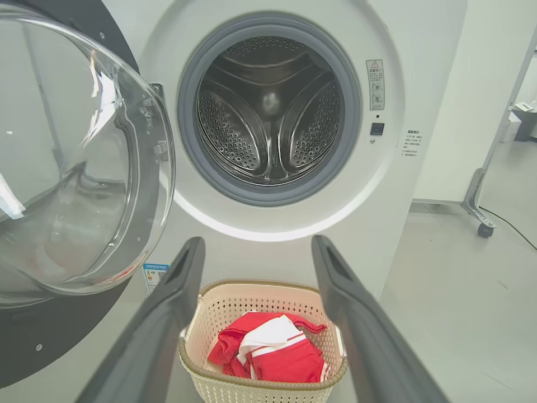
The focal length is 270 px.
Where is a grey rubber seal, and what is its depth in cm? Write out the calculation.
Position in the image: (264, 24)
Opposite edges: (220, 191), (317, 28)
Span in pixels = √((317 − 220)² + (191 − 28)²) = 190 px
Actual span ≈ 32.7 cm
Distance from the camera = focal length × actual span ÷ span in pixels = 270 × 32.7 ÷ 190 = 46.5 cm
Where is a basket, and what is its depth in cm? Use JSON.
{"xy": [229, 298], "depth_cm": 61.1}
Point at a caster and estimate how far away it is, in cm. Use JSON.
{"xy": [483, 230], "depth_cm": 103.2}
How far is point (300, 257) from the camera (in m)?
0.630
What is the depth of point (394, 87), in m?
0.437
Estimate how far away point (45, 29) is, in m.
0.236
